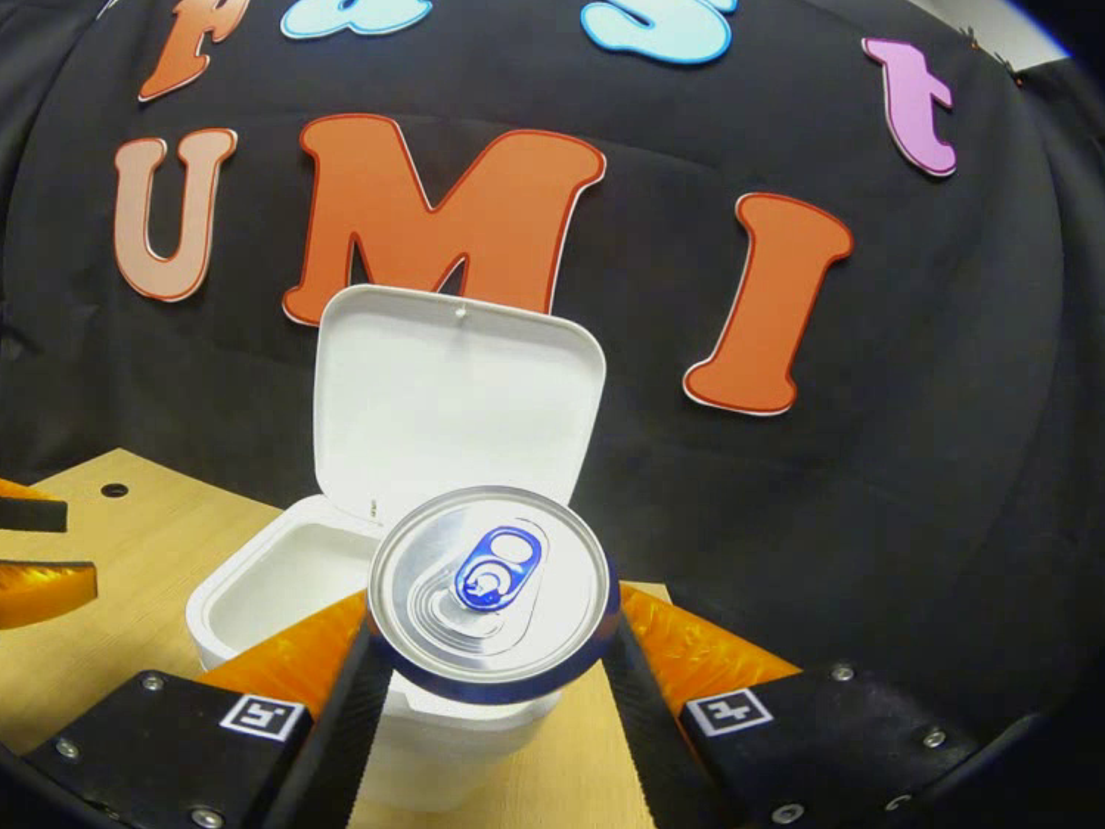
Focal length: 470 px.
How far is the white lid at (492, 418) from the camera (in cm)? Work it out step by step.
Actual size: about 18.9 cm
Edge pixels: (316, 395), (590, 432)
Size in the image = sqrt((590 - 316)^2 + (432 - 395)^2) = 276 px
Depth = focal length * actual size / size in the image = 470 * 18.9 / 276 = 32.2 cm
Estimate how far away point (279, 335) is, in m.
0.58
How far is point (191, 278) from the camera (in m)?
0.57
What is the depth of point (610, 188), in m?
0.43
